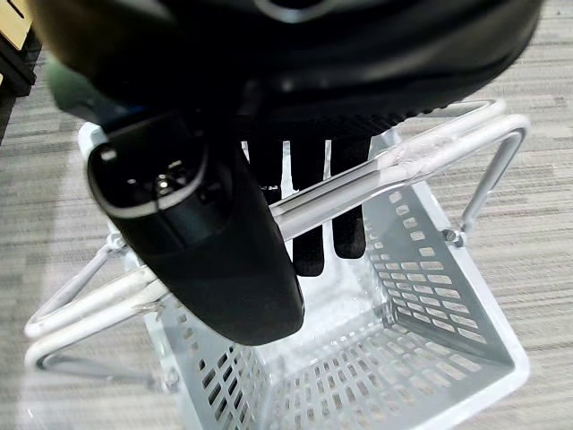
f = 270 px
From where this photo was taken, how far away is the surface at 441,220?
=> 24.0 cm
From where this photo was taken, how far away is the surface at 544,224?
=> 63.0 cm
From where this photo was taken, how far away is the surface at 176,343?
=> 23.2 cm
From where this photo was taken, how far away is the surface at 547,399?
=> 51.4 cm
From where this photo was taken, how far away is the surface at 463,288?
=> 24.4 cm
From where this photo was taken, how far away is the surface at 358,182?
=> 9.9 cm
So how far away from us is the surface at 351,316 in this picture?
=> 43.6 cm
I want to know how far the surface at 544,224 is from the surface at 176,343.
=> 81.3 cm
